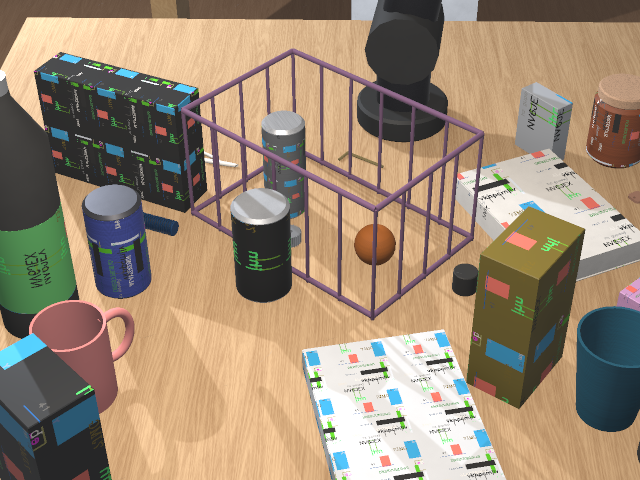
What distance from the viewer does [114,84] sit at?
135.3 centimetres

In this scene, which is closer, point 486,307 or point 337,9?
point 486,307

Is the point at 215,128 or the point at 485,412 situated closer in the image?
the point at 485,412

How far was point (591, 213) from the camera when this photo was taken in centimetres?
134.5

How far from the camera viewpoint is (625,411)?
1089 millimetres

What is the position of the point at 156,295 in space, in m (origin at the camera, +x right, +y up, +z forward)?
(-0.191, -0.065, 1.282)

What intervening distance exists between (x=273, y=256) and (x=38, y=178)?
0.273 metres

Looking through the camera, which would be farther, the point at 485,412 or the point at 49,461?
the point at 485,412

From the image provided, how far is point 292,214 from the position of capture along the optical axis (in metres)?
1.386

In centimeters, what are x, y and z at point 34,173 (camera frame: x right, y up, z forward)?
(-28.6, 6.7, 110.1)

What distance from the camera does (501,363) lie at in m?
1.118

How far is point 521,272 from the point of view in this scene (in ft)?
3.399

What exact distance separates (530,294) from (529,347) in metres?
0.068

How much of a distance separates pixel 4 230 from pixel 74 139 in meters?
0.317

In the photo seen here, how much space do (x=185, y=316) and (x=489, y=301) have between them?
36.4 centimetres

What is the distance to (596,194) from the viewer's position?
1.375 meters

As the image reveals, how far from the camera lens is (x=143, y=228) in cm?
124.4
